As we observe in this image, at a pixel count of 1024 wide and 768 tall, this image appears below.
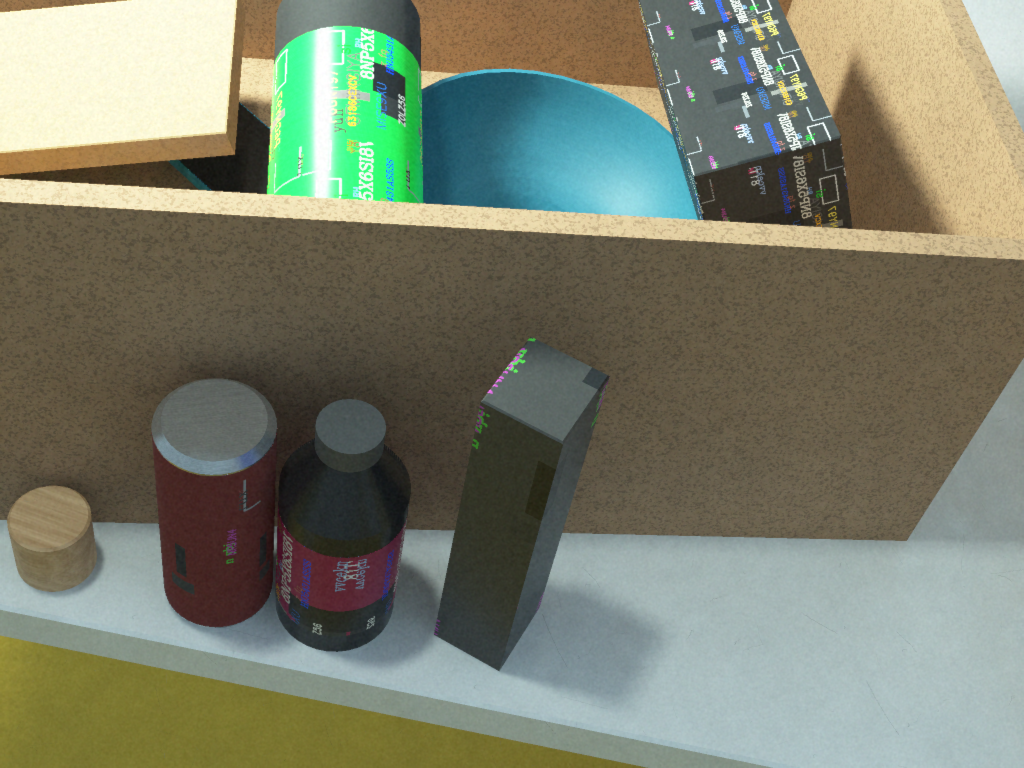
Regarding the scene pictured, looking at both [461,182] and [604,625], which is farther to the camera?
[461,182]

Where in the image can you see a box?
(517, 498)

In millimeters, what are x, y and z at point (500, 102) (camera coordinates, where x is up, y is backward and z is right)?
(166, -828, -7)

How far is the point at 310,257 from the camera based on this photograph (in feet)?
1.911

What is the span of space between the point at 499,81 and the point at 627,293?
0.843 ft

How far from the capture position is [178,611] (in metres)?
0.682

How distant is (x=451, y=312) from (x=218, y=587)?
0.173 m

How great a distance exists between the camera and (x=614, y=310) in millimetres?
621

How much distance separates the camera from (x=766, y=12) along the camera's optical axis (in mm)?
752

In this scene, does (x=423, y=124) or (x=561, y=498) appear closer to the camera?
(x=561, y=498)

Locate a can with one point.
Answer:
(216, 499)

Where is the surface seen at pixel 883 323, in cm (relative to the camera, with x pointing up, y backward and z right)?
(2.8, -64.0, 17.0)

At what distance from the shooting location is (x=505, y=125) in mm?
833

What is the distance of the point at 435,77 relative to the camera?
38.82 inches

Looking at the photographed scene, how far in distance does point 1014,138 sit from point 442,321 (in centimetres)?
29.0

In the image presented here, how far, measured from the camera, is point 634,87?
101.2cm

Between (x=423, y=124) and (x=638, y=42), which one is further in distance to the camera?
(x=638, y=42)

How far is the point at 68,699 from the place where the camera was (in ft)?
5.323

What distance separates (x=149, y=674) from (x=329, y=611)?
108.1 cm
